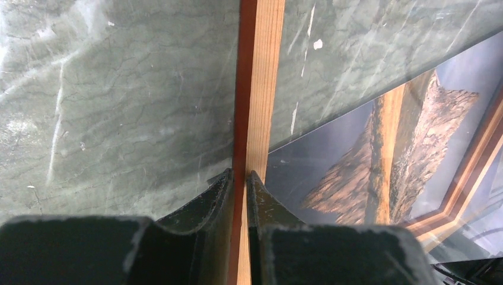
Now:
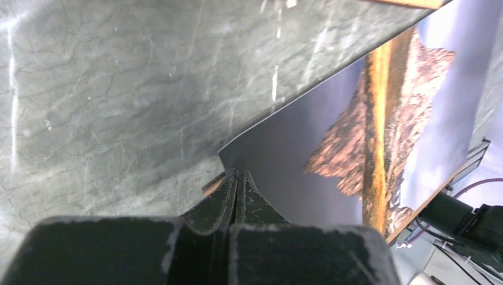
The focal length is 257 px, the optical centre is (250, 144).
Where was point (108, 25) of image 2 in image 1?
[145, 62]
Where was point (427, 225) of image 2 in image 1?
[438, 264]
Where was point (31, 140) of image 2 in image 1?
[66, 158]
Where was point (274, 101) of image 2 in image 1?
[292, 134]
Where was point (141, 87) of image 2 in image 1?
[168, 117]
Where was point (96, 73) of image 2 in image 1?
[130, 103]
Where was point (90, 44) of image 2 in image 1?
[128, 78]
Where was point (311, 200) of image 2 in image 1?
hidden
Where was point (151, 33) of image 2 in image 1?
[183, 70]
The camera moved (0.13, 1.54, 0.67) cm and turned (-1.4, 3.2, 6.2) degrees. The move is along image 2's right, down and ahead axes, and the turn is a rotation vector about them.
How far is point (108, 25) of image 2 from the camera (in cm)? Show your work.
In image 1: (145, 62)
Lens distortion: small
With the camera's turn undone = (145, 62) rotated by (1.4, -3.2, -6.2) degrees = (118, 66)
Shift in y = 66 − 25 = 41 px
Pixels from centre = 66 − 144 = -78 px
Depth = (focal length × move down − pixels from centre × move ahead) ÷ shift = (257 × 1.54 − (-78) × 0.67) ÷ 41 = (395.78 − (-52.26)) ÷ 41 = 448.04 ÷ 41 = 10.9 cm
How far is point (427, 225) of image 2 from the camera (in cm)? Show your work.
In image 1: (438, 264)
Lens distortion: small
With the camera's turn undone = (438, 264) rotated by (1.4, -3.2, -6.2) degrees = (426, 233)
Shift in y = 233 − 225 = 8 px, too small to triangulate
Depth ≈ 47.1 cm
